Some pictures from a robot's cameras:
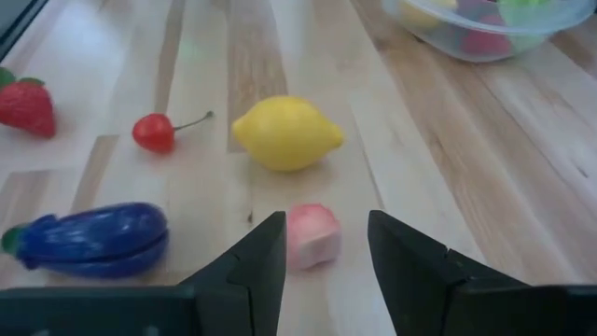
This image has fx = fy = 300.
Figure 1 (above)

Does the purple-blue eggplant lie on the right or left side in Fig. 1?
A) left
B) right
A
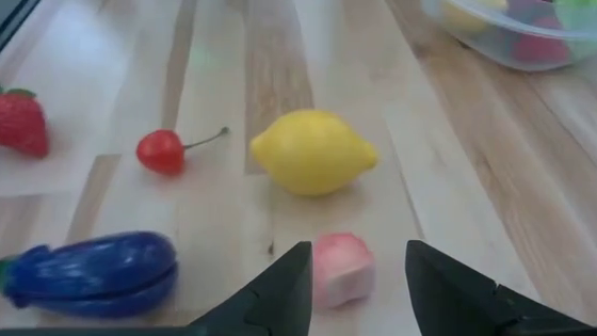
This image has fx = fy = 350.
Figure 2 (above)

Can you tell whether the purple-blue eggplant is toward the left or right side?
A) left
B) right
A
